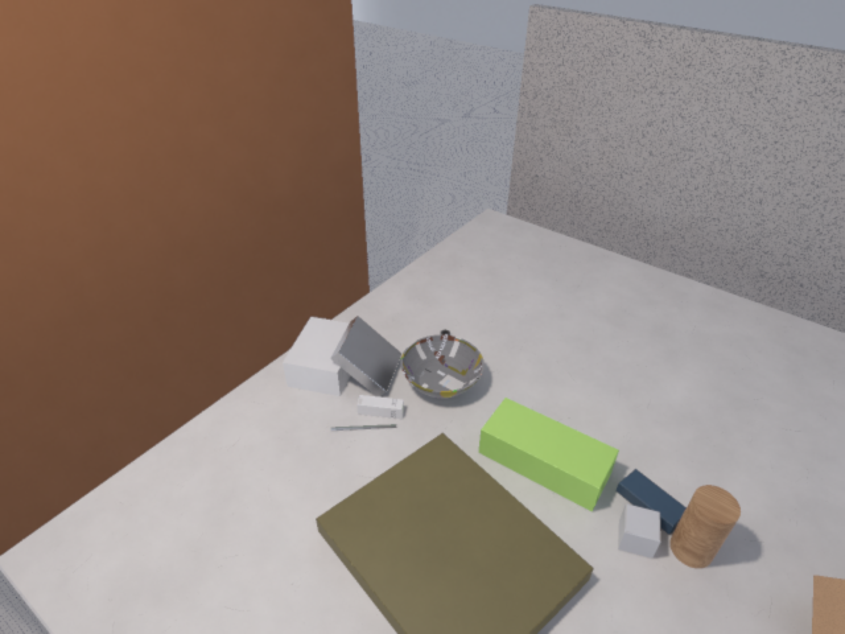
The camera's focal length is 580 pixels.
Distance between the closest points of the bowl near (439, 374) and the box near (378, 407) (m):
0.018
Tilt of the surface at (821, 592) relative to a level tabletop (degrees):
29
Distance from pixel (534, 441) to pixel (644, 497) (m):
0.117
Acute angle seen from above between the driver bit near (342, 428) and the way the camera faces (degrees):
86
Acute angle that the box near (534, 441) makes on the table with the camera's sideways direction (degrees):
34
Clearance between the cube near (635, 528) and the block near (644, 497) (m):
0.007
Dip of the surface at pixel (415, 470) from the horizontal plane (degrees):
0
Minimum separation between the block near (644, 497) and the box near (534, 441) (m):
0.011
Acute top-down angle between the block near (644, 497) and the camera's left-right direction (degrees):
51
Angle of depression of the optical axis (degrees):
39
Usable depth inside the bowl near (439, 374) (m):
0.030
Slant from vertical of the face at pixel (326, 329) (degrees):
90
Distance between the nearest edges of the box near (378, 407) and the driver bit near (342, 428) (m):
0.010
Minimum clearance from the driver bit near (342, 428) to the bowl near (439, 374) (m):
0.045
